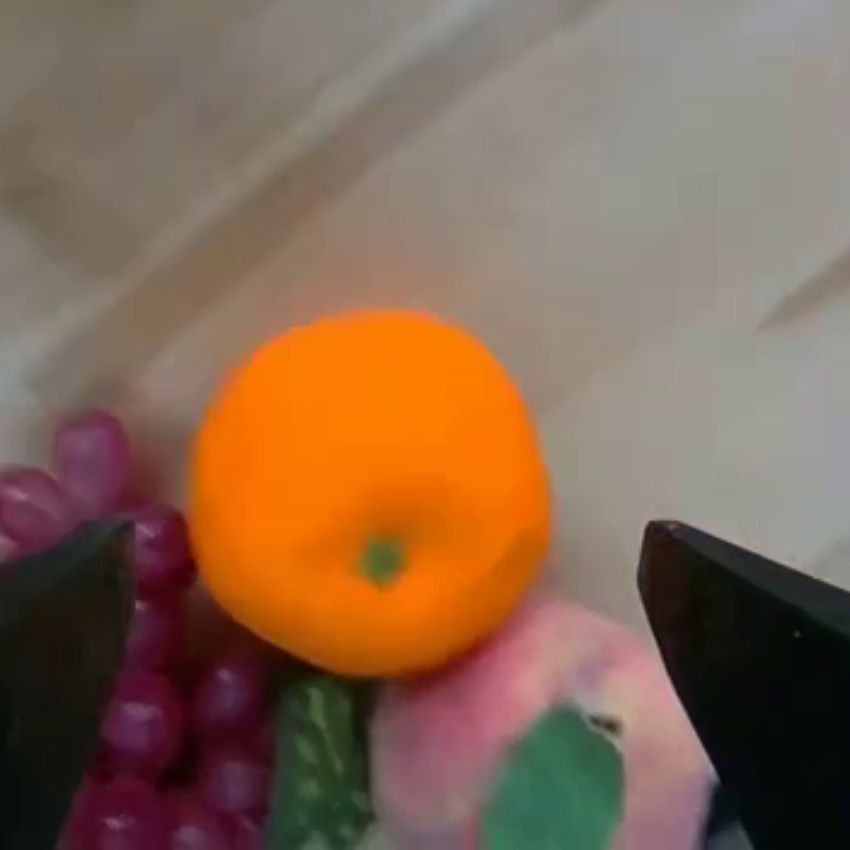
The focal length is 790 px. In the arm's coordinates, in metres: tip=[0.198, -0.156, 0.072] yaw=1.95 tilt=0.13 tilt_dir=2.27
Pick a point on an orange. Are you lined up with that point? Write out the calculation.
Orange: pixel (369, 485)
Spot straight below the gripper: (358, 448)
Error right in the picture ≈ 0.001 m
Error up in the picture ≈ -0.007 m
Picture right, in the arm's axes = (cos(yaw), sin(yaw)) = (cos(1.95), sin(1.95)) = (-0.370, 0.929)
Picture up, in the arm's axes = (-sin(yaw), cos(yaw)) = (-0.929, -0.370)
Move = error right × picture right + error up × picture up = 0.001 × (-0.370, 0.929) + (-0.007) × (-0.929, -0.370) = (0.006, 0.004) m
Goal = tip + move = (0.198, -0.156) + (0.006, 0.004) = (0.204, -0.152) m
Length of the move = √(0.006² + 0.004²) = 0.007 m
Lined up (within 0.02 m)? 0.007 < 0.02, so yes
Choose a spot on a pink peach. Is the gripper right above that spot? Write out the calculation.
Pink peach: pixel (526, 766)
Spot straight below the gripper: (358, 448)
Error right in the picture ≈ 0.034 m
Error up in the picture ≈ -0.067 m
Picture right, in the arm's axes = (cos(yaw), sin(yaw)) = (cos(1.95), sin(1.95)) = (-0.370, 0.929)
Picture up, in the arm's axes = (-sin(yaw), cos(yaw)) = (-0.929, -0.370)
Move = error right × picture right + error up × picture up = 0.034 × (-0.370, 0.929) + (-0.067) × (-0.929, -0.370) = (0.050, 0.056) m
Goal = tip + move = (0.198, -0.156) + (0.050, 0.056) = (0.248, -0.100) m
Length of the move = √(0.050² + 0.056²) = 0.075 m
Lined up (within 0.02 m)? 0.075 ≥ 0.02, so no
